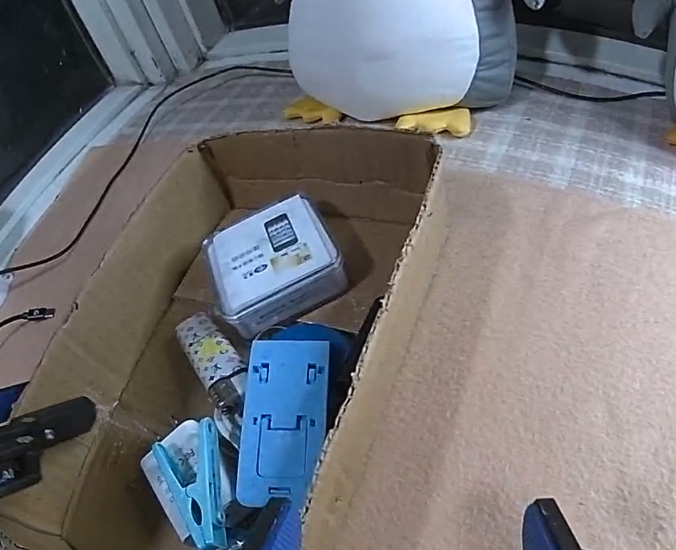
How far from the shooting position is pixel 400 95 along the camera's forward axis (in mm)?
347

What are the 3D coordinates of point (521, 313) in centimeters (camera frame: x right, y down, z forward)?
(9.3, 1.8, 24.0)

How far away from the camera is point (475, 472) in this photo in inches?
7.72

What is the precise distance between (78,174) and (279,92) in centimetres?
24.1

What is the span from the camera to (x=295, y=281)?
25.0cm

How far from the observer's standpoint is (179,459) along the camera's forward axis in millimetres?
204

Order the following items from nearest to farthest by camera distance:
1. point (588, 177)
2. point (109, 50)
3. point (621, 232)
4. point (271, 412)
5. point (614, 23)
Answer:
point (271, 412)
point (621, 232)
point (588, 177)
point (614, 23)
point (109, 50)

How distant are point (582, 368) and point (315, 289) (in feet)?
0.46

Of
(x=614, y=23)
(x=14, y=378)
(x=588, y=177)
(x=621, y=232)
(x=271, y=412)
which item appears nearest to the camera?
(x=271, y=412)

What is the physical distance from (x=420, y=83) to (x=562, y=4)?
183 millimetres

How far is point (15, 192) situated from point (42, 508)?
1.340 feet

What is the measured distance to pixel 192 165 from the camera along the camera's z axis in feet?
1.03

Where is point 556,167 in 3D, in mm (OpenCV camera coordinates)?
(143, -78, 307)

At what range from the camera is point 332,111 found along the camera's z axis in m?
0.40

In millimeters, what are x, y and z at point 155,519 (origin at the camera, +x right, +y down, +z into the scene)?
(-98, 118, 219)

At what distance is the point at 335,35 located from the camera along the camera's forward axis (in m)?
0.33

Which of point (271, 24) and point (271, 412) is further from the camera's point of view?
point (271, 24)

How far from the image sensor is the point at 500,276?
0.26 metres

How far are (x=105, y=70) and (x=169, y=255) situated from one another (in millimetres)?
422

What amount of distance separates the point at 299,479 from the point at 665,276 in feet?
0.72

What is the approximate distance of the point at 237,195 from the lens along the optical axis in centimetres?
34.3

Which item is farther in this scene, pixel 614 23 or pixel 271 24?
pixel 271 24
